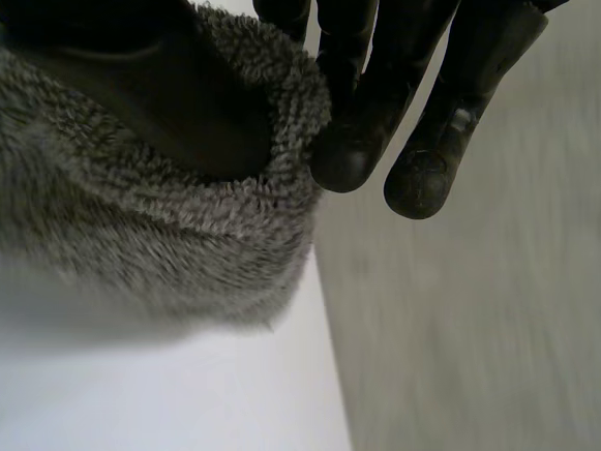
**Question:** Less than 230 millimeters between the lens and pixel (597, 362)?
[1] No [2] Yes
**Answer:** 1

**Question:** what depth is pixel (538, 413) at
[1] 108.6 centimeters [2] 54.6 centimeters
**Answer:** 2

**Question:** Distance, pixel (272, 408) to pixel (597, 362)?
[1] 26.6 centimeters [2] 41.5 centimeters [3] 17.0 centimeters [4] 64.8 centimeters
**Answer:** 2

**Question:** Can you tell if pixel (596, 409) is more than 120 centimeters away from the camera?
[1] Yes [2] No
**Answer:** 2

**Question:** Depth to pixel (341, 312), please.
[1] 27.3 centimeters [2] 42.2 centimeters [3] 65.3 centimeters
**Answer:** 3

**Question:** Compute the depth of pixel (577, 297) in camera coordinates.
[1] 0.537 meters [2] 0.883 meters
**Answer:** 1

